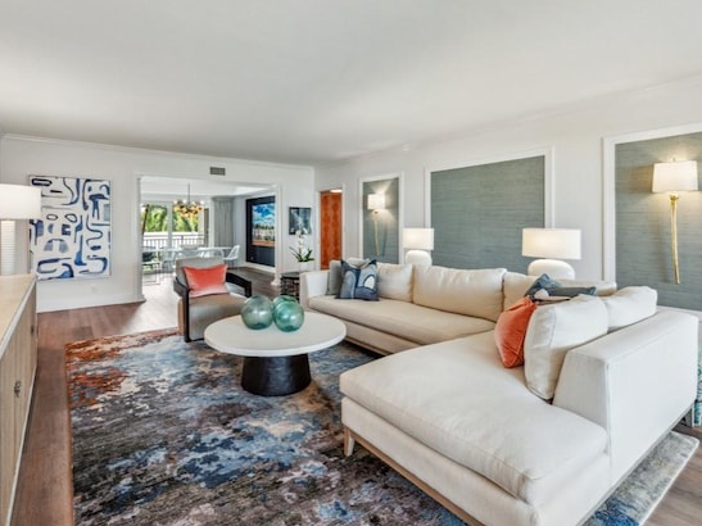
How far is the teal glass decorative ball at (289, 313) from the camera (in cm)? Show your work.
Edges: (289, 299), (289, 332)
Physical span ≈ 24.7 cm
Apparent span = 332 − 299 = 33 px
Focal length ≈ 380 px
Distance = focal length × physical span ÷ apparent span = 380 × 24.7 ÷ 33 = 284.4 cm
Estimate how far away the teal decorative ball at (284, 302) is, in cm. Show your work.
Edges: (273, 307), (297, 300)
Physical span ≈ 19.2 cm
Apparent span = √((297 − 273)² + (307 − 300)²) = 25 px
Distance = focal length × physical span ÷ apparent span = 380 × 19.2 ÷ 25 = 291.8 cm
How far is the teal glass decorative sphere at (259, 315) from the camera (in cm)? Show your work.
Edges: (257, 296), (257, 330)
Physical span ≈ 25.4 cm
Apparent span = 330 − 296 = 34 px
Distance = focal length × physical span ÷ apparent span = 380 × 25.4 ÷ 34 = 283.9 cm
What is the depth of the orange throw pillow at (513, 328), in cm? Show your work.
Edges: (525, 297), (508, 368)
Physical span ≈ 39.6 cm
Apparent span = √((525 − 508)² + (368 − 297)²) = 73 px
Distance = focal length × physical span ÷ apparent span = 380 × 39.6 ÷ 73 = 206.1 cm
